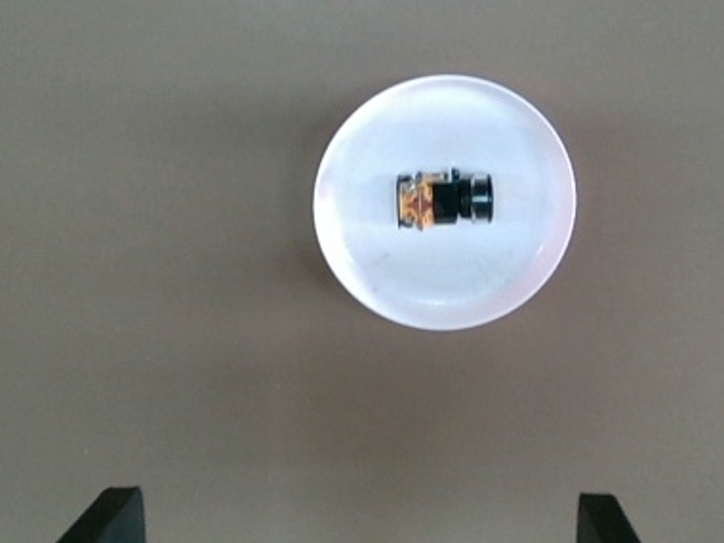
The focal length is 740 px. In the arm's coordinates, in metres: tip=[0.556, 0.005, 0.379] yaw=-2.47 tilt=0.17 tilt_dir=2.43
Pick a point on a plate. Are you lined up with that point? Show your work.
Plate: at (442, 277)
Going straight down, the gripper lands at: (377, 177)
Gap right in the picture: about 0.046 m
Gap up in the picture: about -0.077 m
Picture right, in the arm's axes = (cos(yaw), sin(yaw)) = (cos(-2.47), sin(-2.47)) = (-0.783, -0.622)
Picture up, in the arm's axes = (-sin(yaw), cos(yaw)) = (0.622, -0.783)
Move = gap right * picture right + gap up * picture up = 0.046 * (-0.783, -0.622) + (-0.077) * (0.622, -0.783) = (-0.084, 0.032) m
Goal = tip + move = (0.556, 0.005) + (-0.084, 0.032) = (0.472, 0.037) m
Distance to move = sqrt((-0.084)^2 + 0.032^2) = 0.090 m
Lined up (within 0.02 m)? 0.090 >= 0.02, so no
